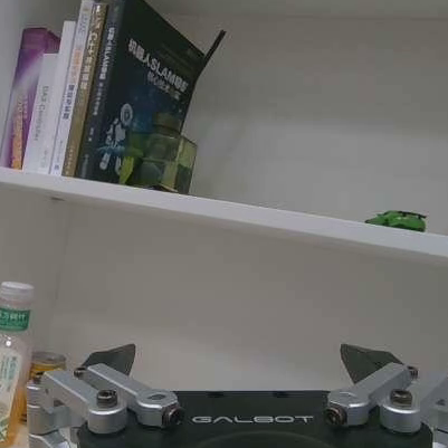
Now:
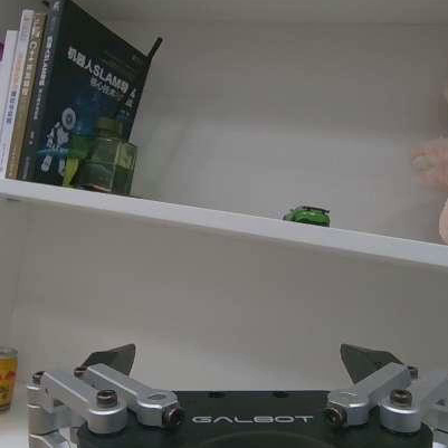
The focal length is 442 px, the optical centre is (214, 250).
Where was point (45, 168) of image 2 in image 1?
[103, 166]
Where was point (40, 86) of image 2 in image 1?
[101, 80]
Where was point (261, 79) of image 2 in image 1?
[324, 76]
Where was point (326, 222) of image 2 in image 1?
[422, 228]
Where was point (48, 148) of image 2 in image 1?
[107, 145]
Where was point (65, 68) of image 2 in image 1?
[125, 62]
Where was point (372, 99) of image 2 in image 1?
[445, 98]
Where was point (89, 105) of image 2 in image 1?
[146, 101]
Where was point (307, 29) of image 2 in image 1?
[374, 24]
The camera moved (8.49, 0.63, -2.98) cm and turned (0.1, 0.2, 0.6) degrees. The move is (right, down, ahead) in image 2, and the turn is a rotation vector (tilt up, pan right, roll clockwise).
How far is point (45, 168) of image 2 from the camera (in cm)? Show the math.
In image 1: (103, 166)
Lens distortion: small
Corrected for the turn = (103, 166) rotated by (-0.1, -0.2, -0.6) degrees = (101, 168)
Disparity in x = 101 - 45 = 56 px
Pixels from centre = 101 - 214 = -113 px
Depth = (focal length * move right - pixels from centre * move ahead) / disparity = (442 * 8.49 - (-113) * (-2.98)) / 56 = (3752.58 - 336.74) / 56 = 3415.84 / 56 = 61.0 cm
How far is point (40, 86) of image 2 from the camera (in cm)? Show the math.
In image 1: (101, 80)
Lens distortion: small
Corrected for the turn = (101, 80) rotated by (-0.1, -0.2, -0.6) degrees = (98, 82)
Disparity in x = 98 - 40 = 58 px
Pixels from centre = 98 - 214 = -116 px
Depth = (focal length * move right - pixels from centre * move ahead) / disparity = (442 * 8.49 - (-116) * (-2.98)) / 58 = (3752.58 - 345.68) / 58 = 3406.9 / 58 = 58.7 cm
